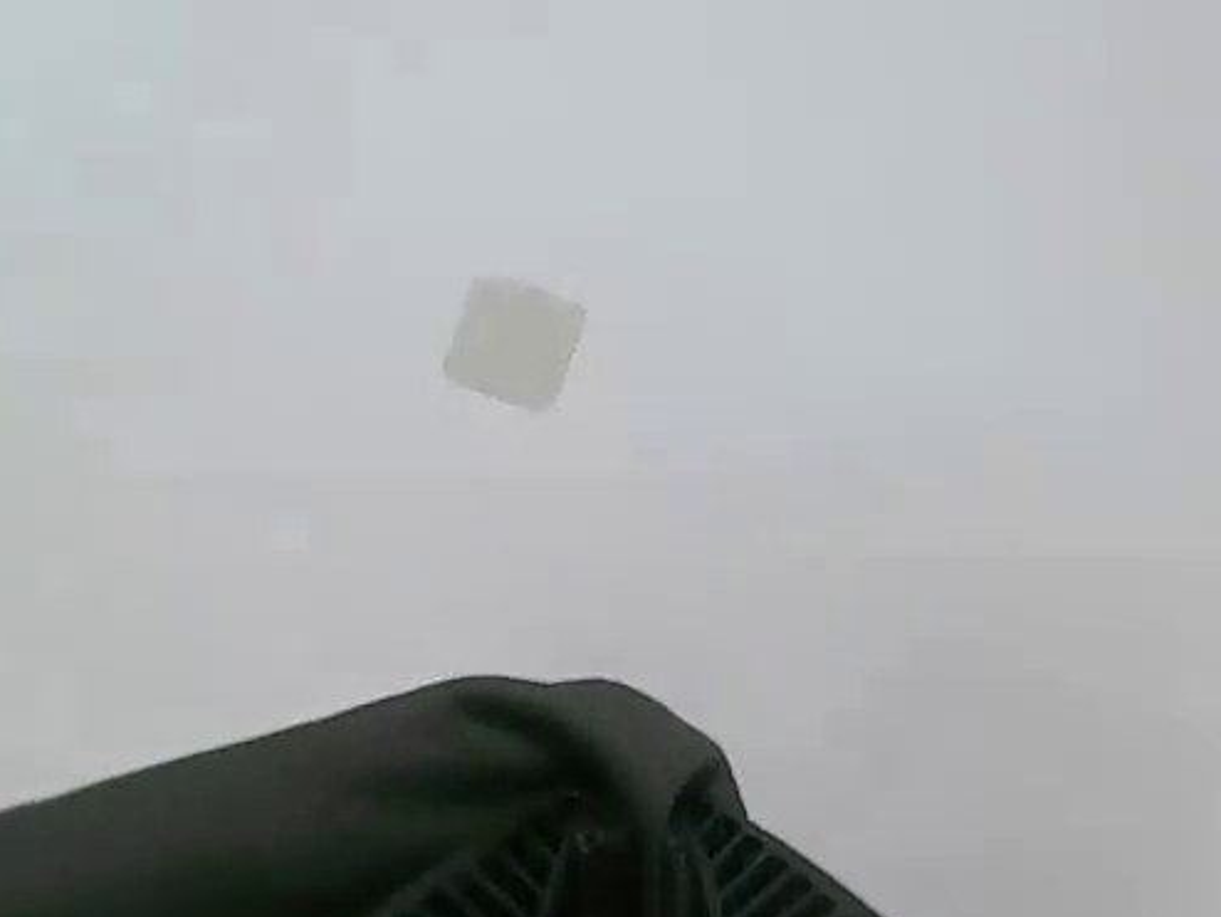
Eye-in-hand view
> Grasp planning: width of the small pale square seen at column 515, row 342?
It's about 5.7 cm across.
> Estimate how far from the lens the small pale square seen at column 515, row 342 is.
Its depth is about 54.7 cm.
